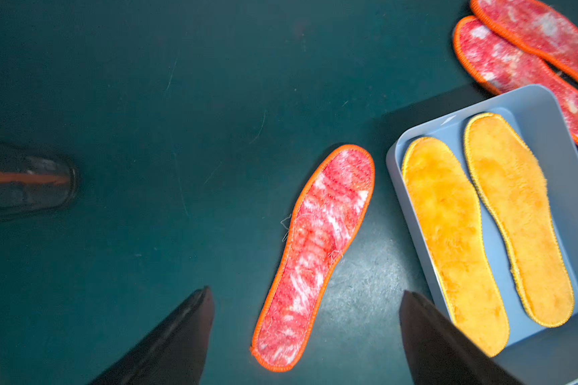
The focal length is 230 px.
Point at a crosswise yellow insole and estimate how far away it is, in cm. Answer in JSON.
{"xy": [444, 198], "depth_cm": 24.8}
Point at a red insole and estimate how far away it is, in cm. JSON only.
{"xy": [334, 198], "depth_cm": 24.9}
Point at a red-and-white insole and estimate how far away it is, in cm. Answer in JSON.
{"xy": [497, 63], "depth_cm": 27.2}
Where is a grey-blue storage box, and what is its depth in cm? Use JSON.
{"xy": [560, 354], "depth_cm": 23.6}
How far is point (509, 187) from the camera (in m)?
0.253
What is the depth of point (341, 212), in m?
0.248
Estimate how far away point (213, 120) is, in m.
0.254
